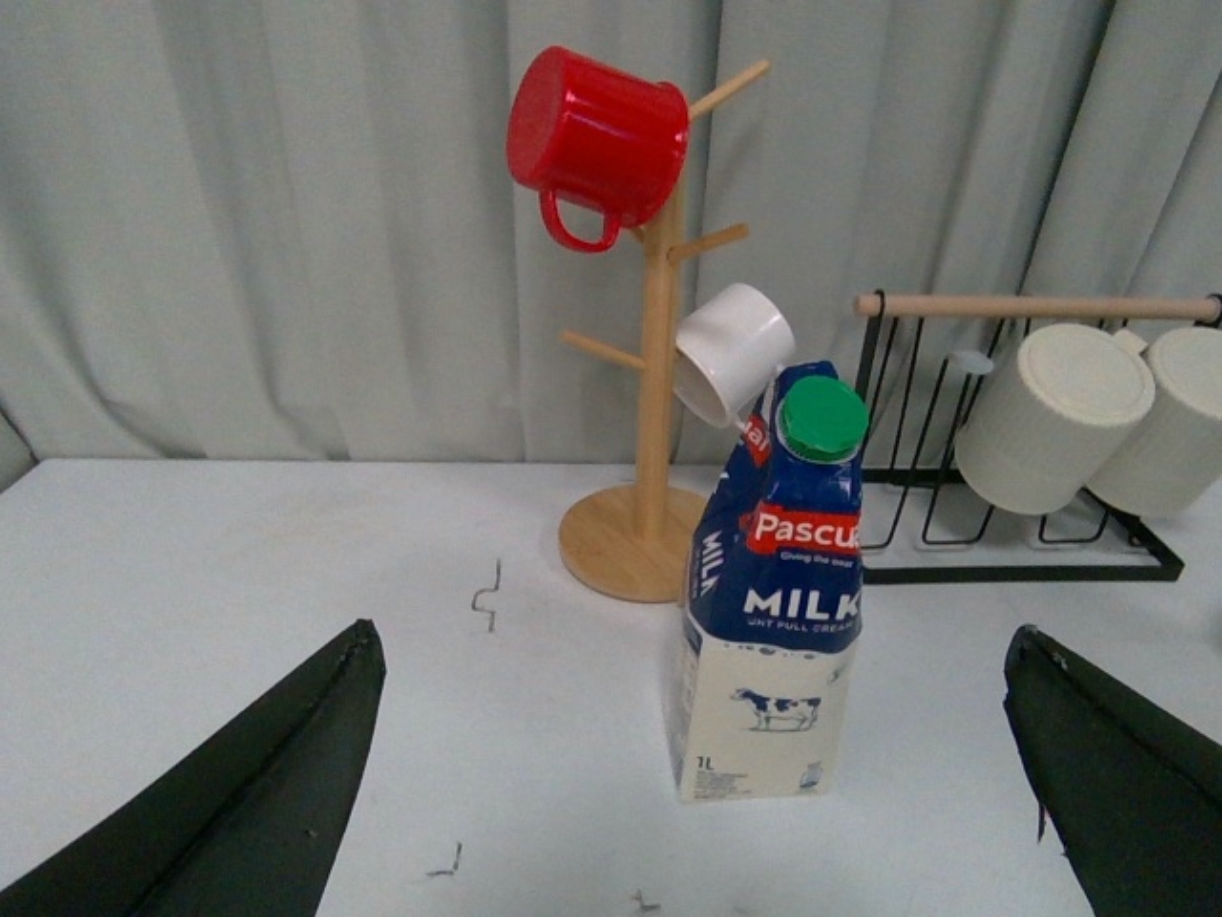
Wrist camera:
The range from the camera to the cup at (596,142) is 35 cm.
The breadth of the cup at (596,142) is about 9 cm.
